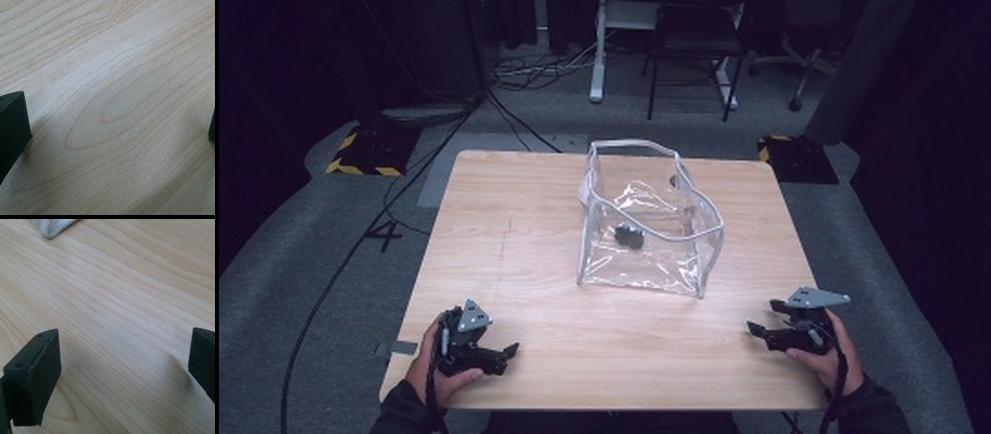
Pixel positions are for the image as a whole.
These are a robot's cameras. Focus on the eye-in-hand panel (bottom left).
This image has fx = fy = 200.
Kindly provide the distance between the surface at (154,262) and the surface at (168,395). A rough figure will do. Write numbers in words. nine centimetres
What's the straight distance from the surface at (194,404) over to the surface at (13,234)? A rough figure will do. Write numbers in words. eighteen centimetres
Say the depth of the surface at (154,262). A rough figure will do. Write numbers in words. fourteen centimetres
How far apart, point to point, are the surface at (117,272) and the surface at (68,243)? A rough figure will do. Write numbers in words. five centimetres
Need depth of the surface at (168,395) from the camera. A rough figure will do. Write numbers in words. ten centimetres
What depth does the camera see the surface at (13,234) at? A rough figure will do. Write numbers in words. sixteen centimetres
